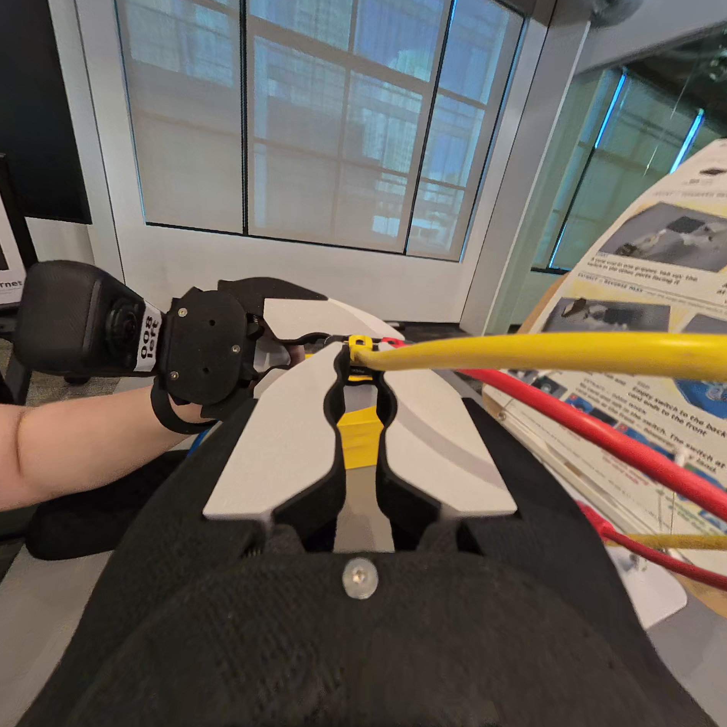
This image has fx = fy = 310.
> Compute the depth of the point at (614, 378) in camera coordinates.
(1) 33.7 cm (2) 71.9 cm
1
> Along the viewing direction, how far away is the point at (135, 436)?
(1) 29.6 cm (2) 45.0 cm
1
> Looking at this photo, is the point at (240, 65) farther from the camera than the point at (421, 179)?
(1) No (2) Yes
1
